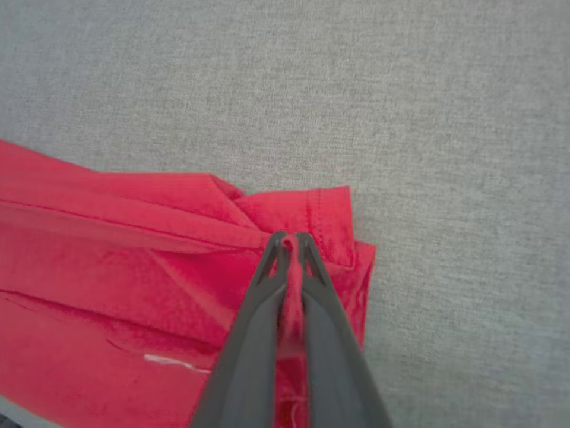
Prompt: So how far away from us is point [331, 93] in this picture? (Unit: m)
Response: 0.147 m.

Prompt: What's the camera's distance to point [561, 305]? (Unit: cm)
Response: 11.4 cm.

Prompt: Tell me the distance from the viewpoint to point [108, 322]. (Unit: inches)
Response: 6.1 in.

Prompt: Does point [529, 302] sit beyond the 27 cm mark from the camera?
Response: No.

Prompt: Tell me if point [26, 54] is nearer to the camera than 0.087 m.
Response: No.

